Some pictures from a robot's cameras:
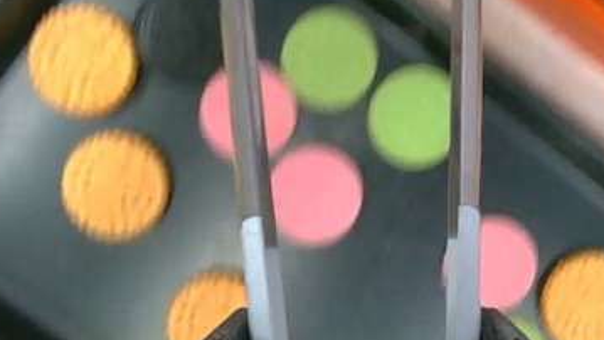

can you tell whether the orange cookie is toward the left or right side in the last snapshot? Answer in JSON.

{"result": "left"}

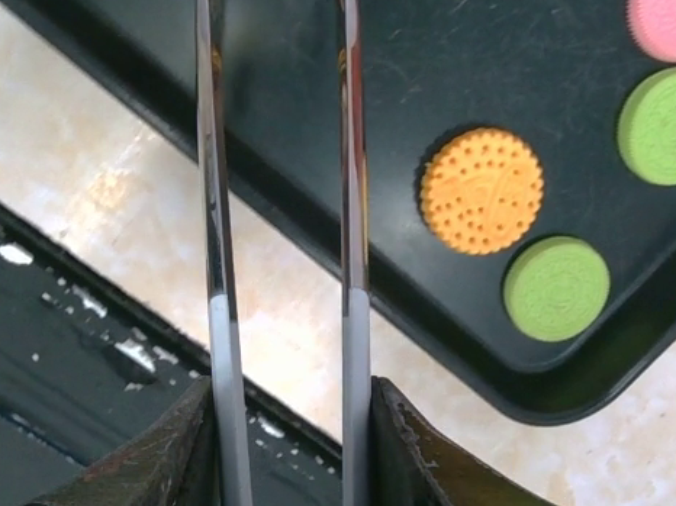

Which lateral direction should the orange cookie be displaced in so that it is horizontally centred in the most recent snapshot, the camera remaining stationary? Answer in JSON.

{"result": "left"}

